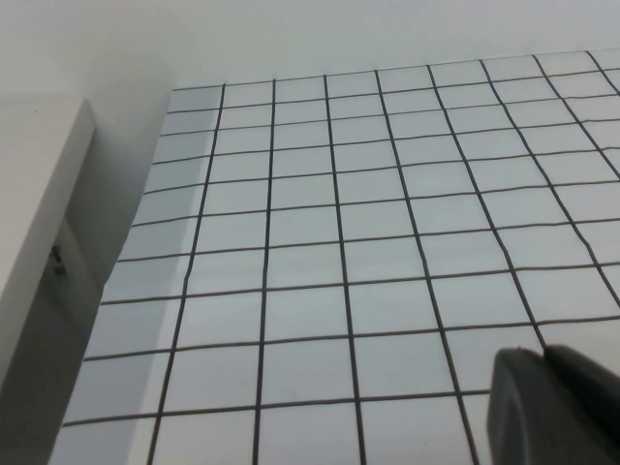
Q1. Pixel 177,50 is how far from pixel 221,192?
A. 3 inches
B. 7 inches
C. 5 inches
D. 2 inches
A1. B

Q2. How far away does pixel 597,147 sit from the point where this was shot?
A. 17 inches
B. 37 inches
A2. A

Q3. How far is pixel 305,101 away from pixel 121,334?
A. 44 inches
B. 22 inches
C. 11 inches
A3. C

